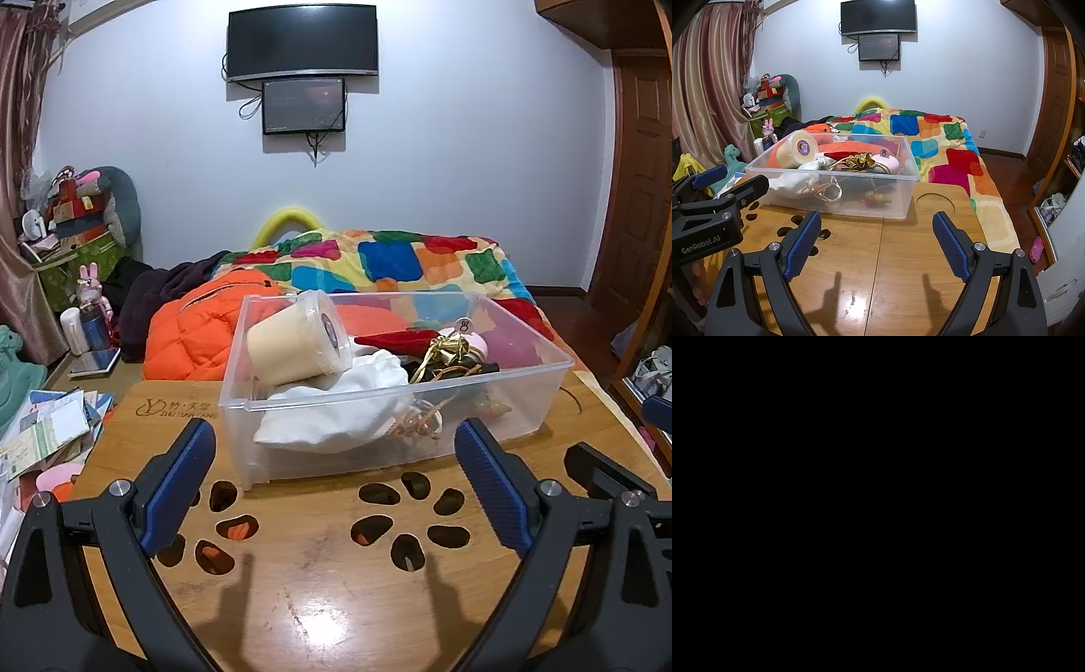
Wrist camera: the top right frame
Question: Quick one: depth of the white cloth at (x=793, y=182) in centimeters? Tell me briefly.
Answer: Somewhere near 19.6 centimeters.

Question: Quick one: depth of the cream tub at (x=796, y=152) in centimeters? Tell me briefly.
Answer: Somewhere near 23.9 centimeters.

Question: Quick one: depth of the small colourful toy at (x=876, y=198) in centimeters? Tell me briefly.
Answer: Somewhere near 20.0 centimeters.

Question: Quick one: depth of the gold ribbon at (x=859, y=159) in centimeters? Tell me briefly.
Answer: Somewhere near 25.3 centimeters.

Question: Quick one: depth of the wooden lap table at (x=904, y=258) in centimeters? Tell me briefly.
Answer: Somewhere near 16.7 centimeters.

Question: Quick one: depth of the spot at pixel (x=813, y=152) in centimeters? Tell me briefly.
Answer: Somewhere near 27.5 centimeters.

